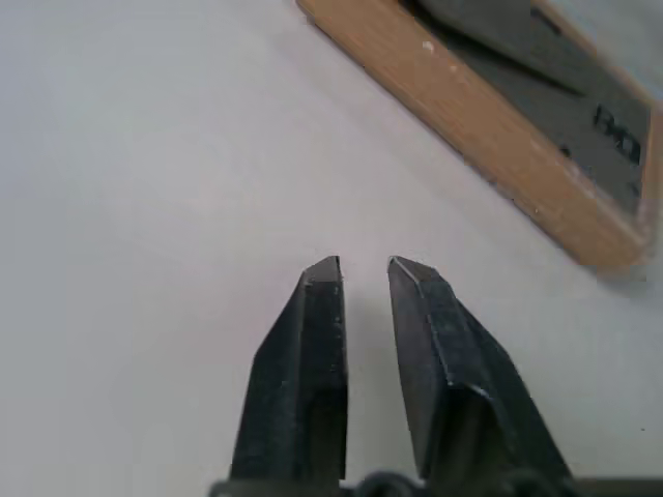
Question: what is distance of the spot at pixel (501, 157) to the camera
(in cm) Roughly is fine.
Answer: 15cm

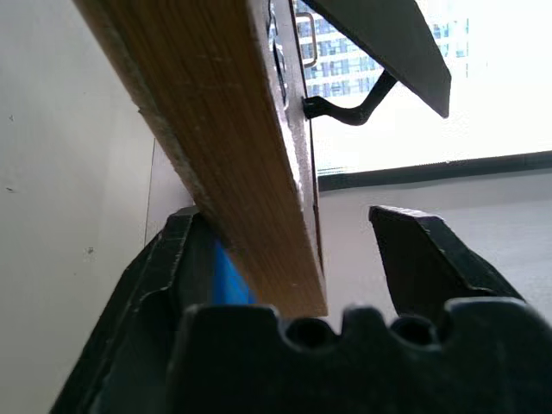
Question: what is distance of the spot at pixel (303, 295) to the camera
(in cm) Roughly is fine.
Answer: 12cm

